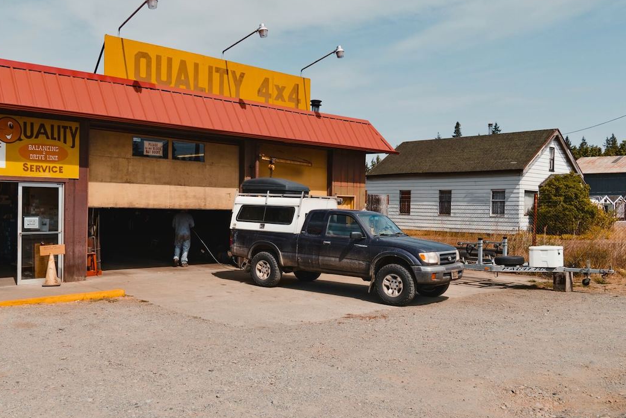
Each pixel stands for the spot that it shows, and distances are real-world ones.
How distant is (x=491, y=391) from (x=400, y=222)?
27639 mm

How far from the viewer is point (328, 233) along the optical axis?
12.2 meters

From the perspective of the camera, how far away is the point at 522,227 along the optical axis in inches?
1105

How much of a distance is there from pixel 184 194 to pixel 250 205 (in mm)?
2594

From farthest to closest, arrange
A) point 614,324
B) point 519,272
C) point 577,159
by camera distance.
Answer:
point 577,159 → point 519,272 → point 614,324

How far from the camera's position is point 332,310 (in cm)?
1034

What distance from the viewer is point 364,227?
11628 millimetres

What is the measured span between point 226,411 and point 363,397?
4.54 feet

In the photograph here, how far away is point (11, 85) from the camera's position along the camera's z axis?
11.8 meters

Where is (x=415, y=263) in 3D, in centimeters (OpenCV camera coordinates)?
(199, 107, 1063)

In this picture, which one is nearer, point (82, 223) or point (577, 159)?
point (82, 223)

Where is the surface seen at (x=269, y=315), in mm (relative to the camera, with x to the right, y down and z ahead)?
(-787, 1893, 9728)

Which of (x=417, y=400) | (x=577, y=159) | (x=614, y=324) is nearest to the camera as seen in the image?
(x=417, y=400)

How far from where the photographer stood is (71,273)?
1307 centimetres

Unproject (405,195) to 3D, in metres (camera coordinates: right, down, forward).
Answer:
(5.58, -0.84, 33.17)

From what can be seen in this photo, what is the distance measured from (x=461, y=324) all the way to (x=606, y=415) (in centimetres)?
405

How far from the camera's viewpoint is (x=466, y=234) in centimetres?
2832

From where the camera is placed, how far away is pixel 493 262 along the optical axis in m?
14.1

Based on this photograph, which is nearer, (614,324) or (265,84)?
(614,324)

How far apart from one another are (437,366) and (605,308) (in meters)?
5.78

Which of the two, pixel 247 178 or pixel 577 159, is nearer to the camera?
pixel 247 178

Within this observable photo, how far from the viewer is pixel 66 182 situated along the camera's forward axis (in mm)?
12999

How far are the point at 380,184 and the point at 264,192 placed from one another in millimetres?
20129
